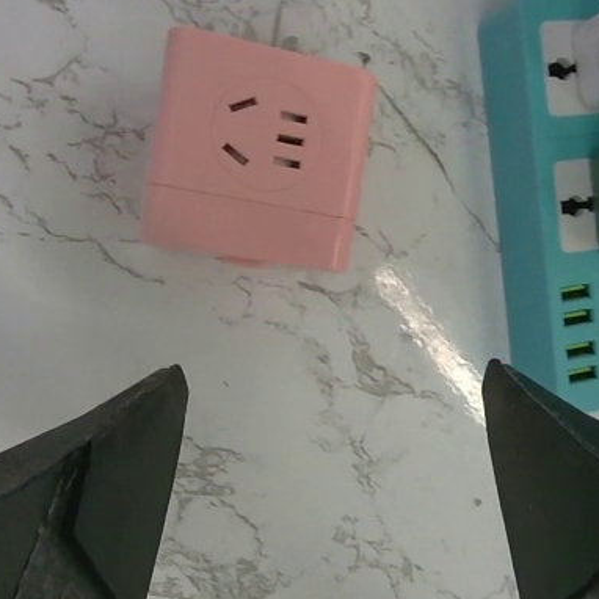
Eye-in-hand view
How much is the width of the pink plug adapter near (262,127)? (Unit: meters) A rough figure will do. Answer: 0.06 meters
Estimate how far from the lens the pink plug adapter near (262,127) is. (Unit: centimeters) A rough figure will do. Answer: 17 centimeters
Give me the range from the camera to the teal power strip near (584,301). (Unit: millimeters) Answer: 228 millimeters
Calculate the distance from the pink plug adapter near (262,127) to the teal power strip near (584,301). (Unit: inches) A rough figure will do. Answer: 5 inches
